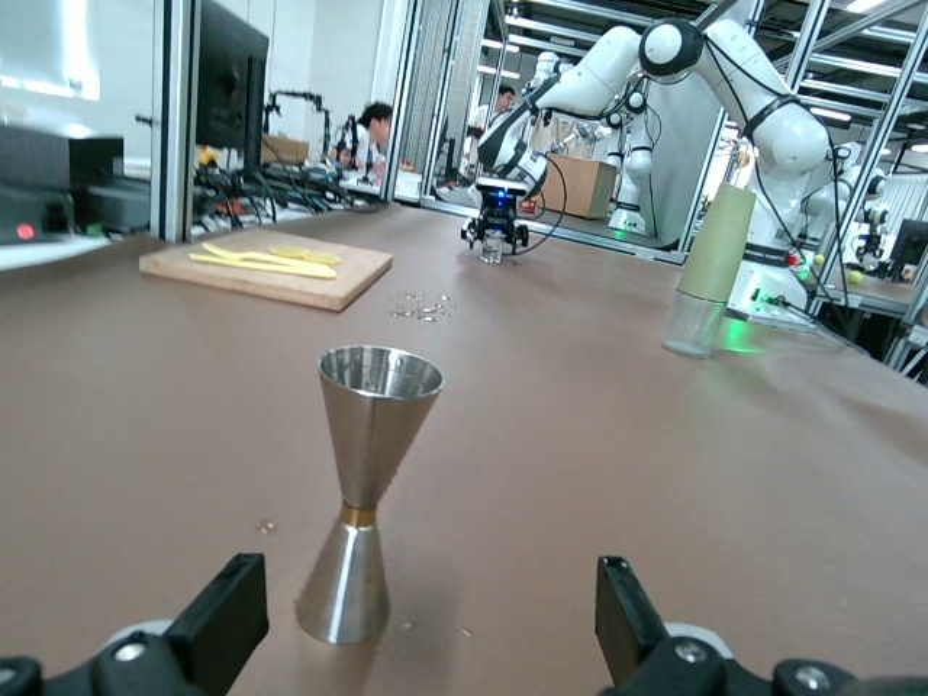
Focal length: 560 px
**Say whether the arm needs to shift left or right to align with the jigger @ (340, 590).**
Left.

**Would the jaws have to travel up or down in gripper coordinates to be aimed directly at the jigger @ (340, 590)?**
Down.

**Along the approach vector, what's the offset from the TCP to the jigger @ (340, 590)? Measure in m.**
About 0.066 m.

